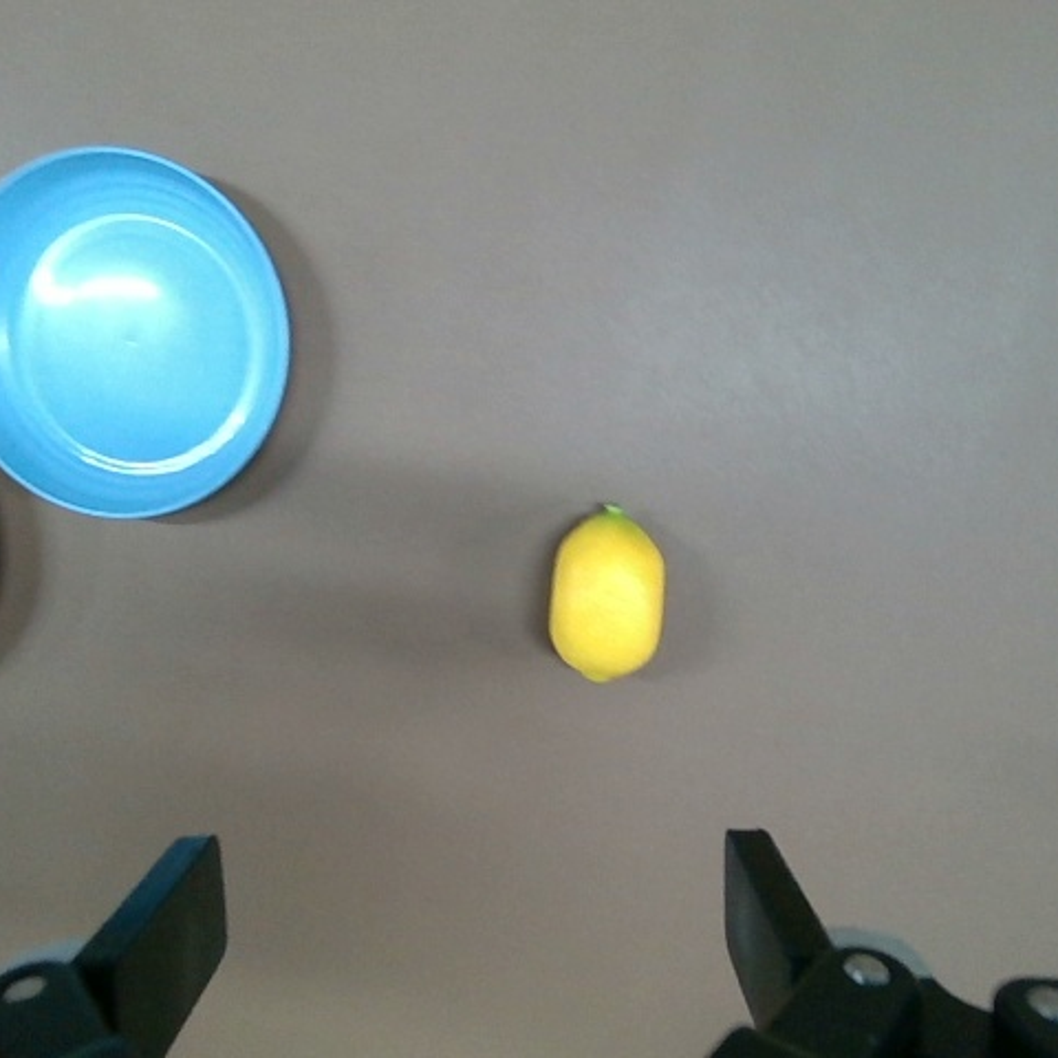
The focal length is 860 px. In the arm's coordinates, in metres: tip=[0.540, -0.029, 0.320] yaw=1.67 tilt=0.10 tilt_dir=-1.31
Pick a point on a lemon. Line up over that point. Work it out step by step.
Lemon: pixel (607, 578)
Going straight down, the gripper lands at: (559, 577)
Error right in the image: about 0.024 m
Error up in the image: about 0.003 m
Image right, in the arm's axes = (cos(yaw), sin(yaw)) = (cos(1.67), sin(1.67)) = (-0.099, 0.995)
Image up, in the arm's axes = (-sin(yaw), cos(yaw)) = (-0.995, -0.099)
Move = error right * image right + error up * image up = 0.024 * (-0.099, 0.995) + 0.003 * (-0.995, -0.099) = (-0.005, 0.024) m
New position = tip + move = (0.540, -0.029) + (-0.005, 0.024) = (0.535, -0.005) m
Distance to move = sqrt((-0.005)^2 + 0.024^2) = 0.025 m
Lined up before the move (within 0.02 m)? 0.025 >= 0.02, so no
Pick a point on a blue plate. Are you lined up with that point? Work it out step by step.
Blue plate: pixel (117, 331)
Going straight down, the gripper lands at: (559, 577)
Error right in the image: about -0.250 m
Error up in the image: about 0.133 m
Image right, in the arm's axes = (cos(yaw), sin(yaw)) = (cos(1.67), sin(1.67)) = (-0.099, 0.995)
Image up, in the arm's axes = (-sin(yaw), cos(yaw)) = (-0.995, -0.099)
Move = error right * image right + error up * image up = -0.250 * (-0.099, 0.995) + 0.133 * (-0.995, -0.099) = (-0.108, -0.262) m
New position = tip + move = (0.540, -0.029) + (-0.108, -0.262) = (0.432, -0.291) m
Distance to move = sqrt((-0.108)^2 + (-0.262)^2) = 0.283 m
Lined up (within 0.02 m)? 0.283 >= 0.02, so no
